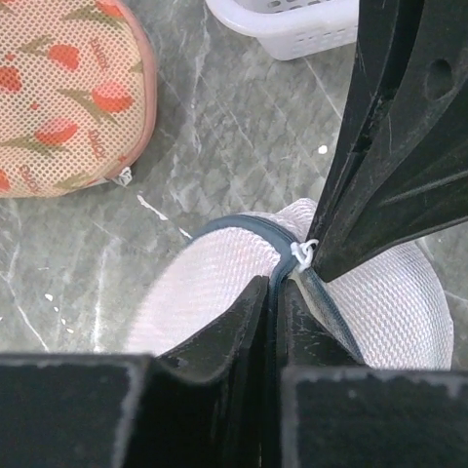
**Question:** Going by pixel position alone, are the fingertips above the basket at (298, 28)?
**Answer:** no

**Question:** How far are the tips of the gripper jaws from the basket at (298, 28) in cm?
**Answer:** around 16.0 cm

